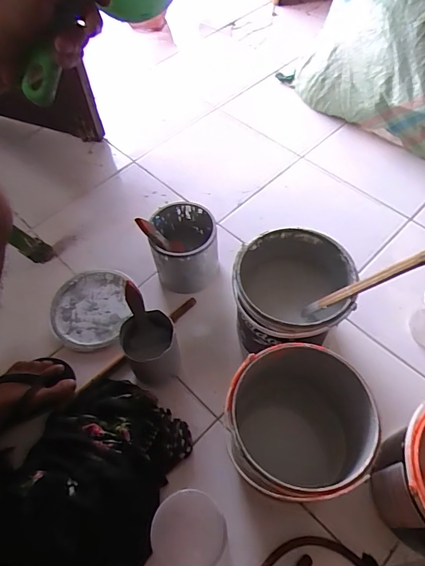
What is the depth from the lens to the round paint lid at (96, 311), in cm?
76.9
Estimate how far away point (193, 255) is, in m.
0.71
